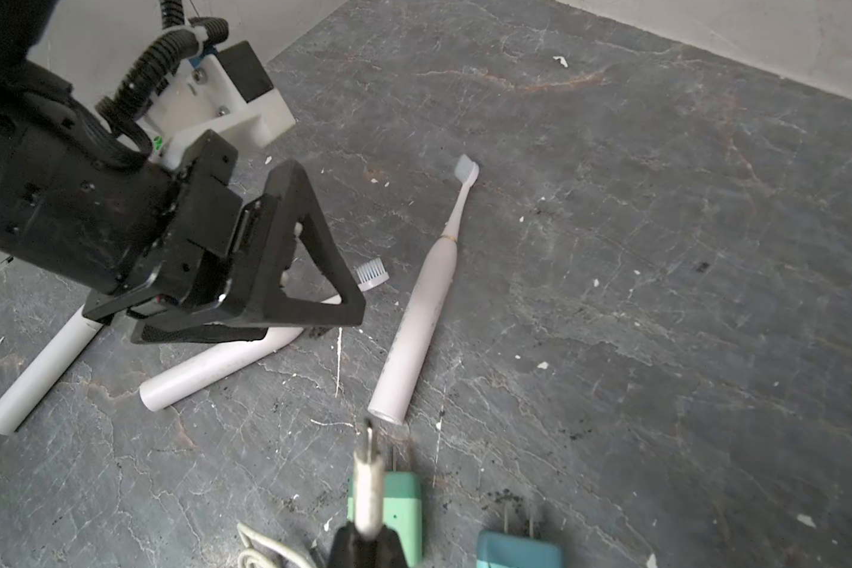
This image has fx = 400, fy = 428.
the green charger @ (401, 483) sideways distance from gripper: 1.6 centimeters to the right
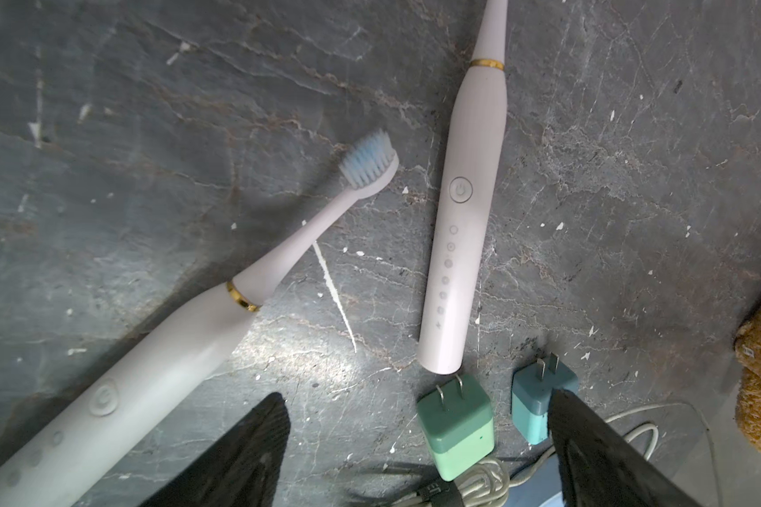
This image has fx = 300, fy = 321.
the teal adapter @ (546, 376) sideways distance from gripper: 9.0 centimeters to the right
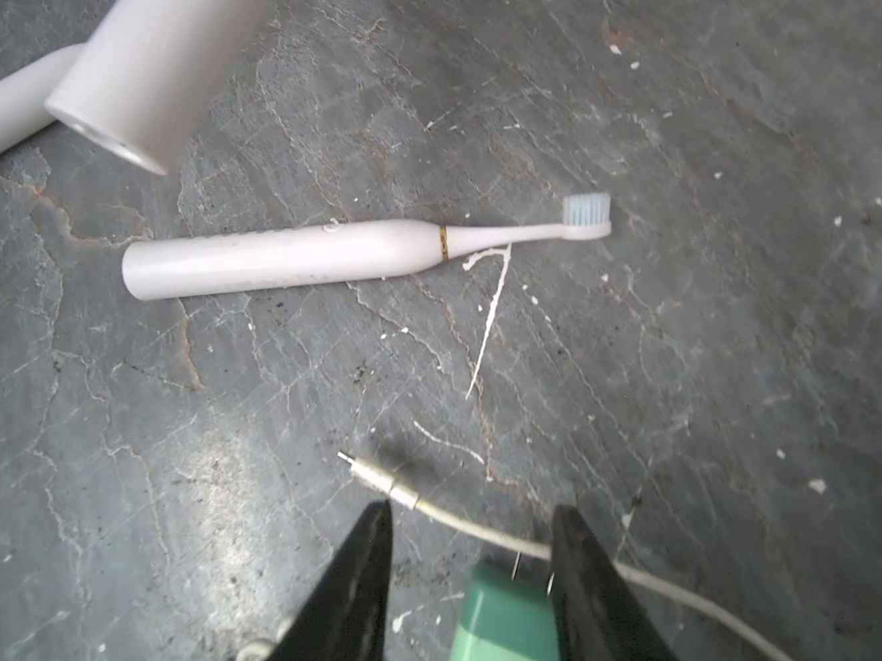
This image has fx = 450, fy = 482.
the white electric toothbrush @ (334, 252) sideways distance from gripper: 6.1 centimeters to the left
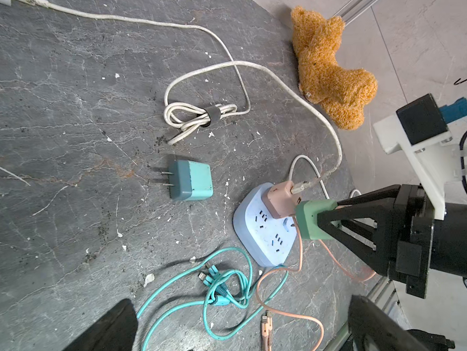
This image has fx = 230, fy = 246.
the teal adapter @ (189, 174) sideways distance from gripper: 6.2 centimeters to the left
